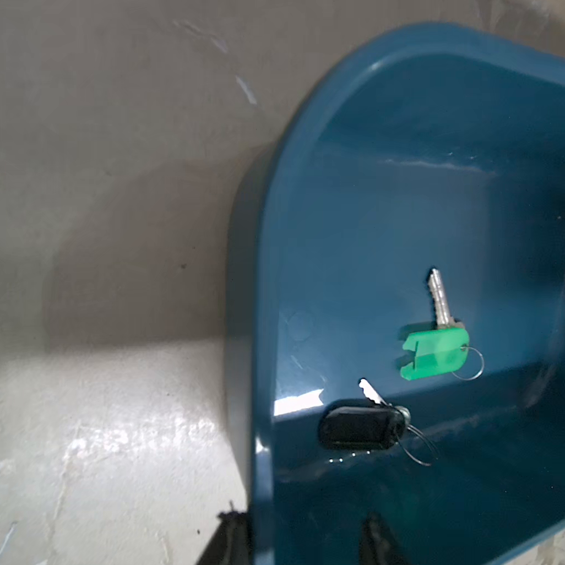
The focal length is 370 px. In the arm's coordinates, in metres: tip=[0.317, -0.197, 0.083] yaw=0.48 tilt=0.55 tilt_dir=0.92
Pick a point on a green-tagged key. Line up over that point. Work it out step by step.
Green-tagged key: at (439, 345)
Spot straight below the gripper: (232, 420)
Gap right in the picture ~ 0.107 m
Gap up in the picture ~ 0.014 m
Picture right, in the arm's axes = (cos(yaw), sin(yaw)) = (cos(0.48), sin(0.48)) = (0.887, 0.462)
Picture up, in the arm's axes = (-sin(yaw), cos(yaw)) = (-0.462, 0.887)
Move = gap right * picture right + gap up * picture up = 0.107 * (0.887, 0.462) + 0.014 * (-0.462, 0.887) = (0.088, 0.062) m
Target = tip + move = (0.317, -0.197) + (0.088, 0.062) = (0.405, -0.135) m
Distance to move = sqrt(0.088**2 + 0.062**2) = 0.108 m
Already lined up (within 0.02 m)? 0.108 >= 0.02, so no
